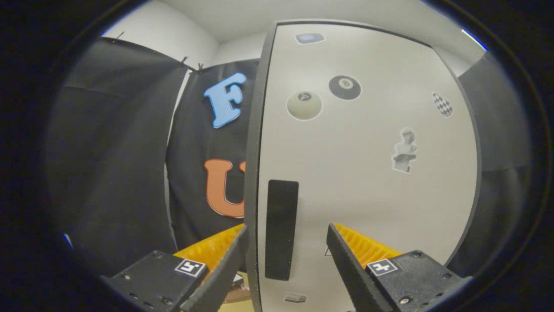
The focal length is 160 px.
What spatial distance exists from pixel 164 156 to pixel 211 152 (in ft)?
1.208

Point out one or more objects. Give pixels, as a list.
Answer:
- tall black handle (282, 228)
- shoe cabinet door (370, 180)

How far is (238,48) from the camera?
5.313 ft

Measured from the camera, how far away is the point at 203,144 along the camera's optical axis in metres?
0.933

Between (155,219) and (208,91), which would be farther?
(208,91)

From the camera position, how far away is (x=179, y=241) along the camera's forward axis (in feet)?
2.854

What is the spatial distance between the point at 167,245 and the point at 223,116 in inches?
42.76

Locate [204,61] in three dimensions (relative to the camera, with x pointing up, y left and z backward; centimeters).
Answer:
(140.8, 95.2, -159.6)

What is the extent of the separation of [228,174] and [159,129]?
603mm

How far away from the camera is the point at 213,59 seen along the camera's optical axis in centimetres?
168.8

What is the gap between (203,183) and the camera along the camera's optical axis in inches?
35.43

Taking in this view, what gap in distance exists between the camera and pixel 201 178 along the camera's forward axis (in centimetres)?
90.8

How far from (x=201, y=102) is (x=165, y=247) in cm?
119.3

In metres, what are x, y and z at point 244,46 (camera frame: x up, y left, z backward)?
(1.624, 0.440, -1.605)

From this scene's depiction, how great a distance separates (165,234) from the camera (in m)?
0.789

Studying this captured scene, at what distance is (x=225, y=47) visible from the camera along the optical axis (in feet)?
5.489
